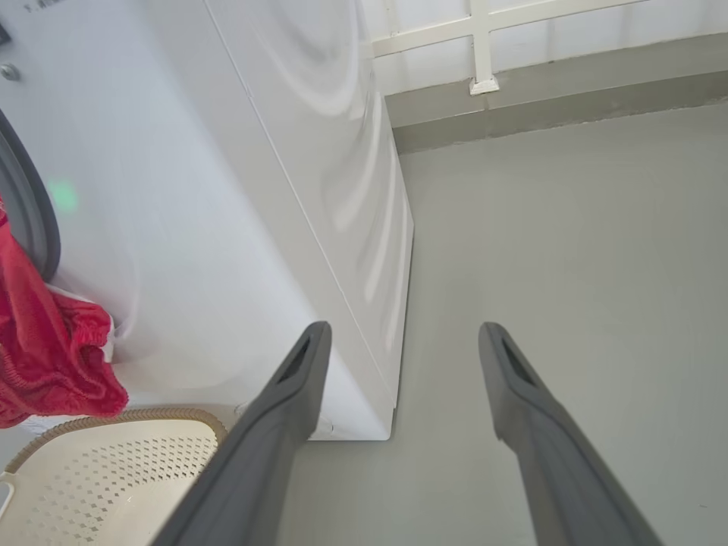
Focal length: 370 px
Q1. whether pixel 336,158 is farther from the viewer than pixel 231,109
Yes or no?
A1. Yes

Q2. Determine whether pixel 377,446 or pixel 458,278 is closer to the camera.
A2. Pixel 377,446

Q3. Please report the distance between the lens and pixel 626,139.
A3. 33.0 in

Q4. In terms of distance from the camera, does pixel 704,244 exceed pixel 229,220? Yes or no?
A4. Yes

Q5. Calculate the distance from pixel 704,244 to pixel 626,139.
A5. 15.4 in

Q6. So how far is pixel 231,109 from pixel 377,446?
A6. 16.6 in

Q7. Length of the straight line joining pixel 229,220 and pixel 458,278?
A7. 19.6 in

